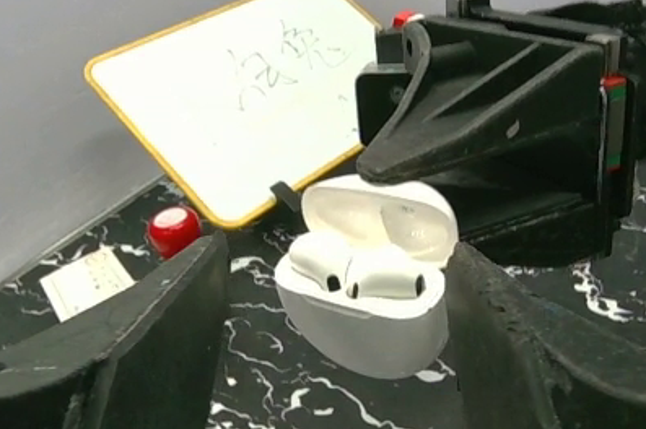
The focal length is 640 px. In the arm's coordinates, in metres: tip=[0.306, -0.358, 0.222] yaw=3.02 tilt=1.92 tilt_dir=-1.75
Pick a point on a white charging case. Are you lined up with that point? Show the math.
White charging case: pixel (379, 337)
Spot straight below the gripper: (345, 318)
Gap right in the picture ≈ 0.007 m
Gap up in the picture ≈ -0.003 m
Picture right, in the arm's axes = (cos(yaw), sin(yaw)) = (cos(3.02), sin(3.02)) = (-0.993, 0.121)
Picture up, in the arm's axes = (-sin(yaw), cos(yaw)) = (-0.121, -0.993)
Move = gap right × picture right + gap up × picture up = 0.007 × (-0.993, 0.121) + (-0.003) × (-0.121, -0.993) = (-0.007, 0.004) m
Target = tip + move = (0.306, -0.358) + (-0.007, 0.004) = (0.299, -0.354) m
Length of the move = √((-0.007)² + 0.004²) = 0.008 m
Lined up (within 0.02 m)? 0.008 < 0.02, so yes
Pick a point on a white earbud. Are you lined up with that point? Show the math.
White earbud: pixel (383, 272)
Spot straight below the gripper: (345, 318)
Gap right in the picture ≈ 0.010 m
Gap up in the picture ≈ 0.007 m
Picture right, in the arm's axes = (cos(yaw), sin(yaw)) = (cos(3.02), sin(3.02)) = (-0.993, 0.121)
Picture up, in the arm's axes = (-sin(yaw), cos(yaw)) = (-0.121, -0.993)
Move = gap right × picture right + gap up × picture up = 0.010 × (-0.993, 0.121) + 0.007 × (-0.121, -0.993) = (-0.011, -0.006) m
Target = tip + move = (0.306, -0.358) + (-0.011, -0.006) = (0.295, -0.364) m
Length of the move = √((-0.011)² + (-0.006)²) = 0.013 m
Lined up (within 0.02 m)? 0.013 < 0.02, so yes
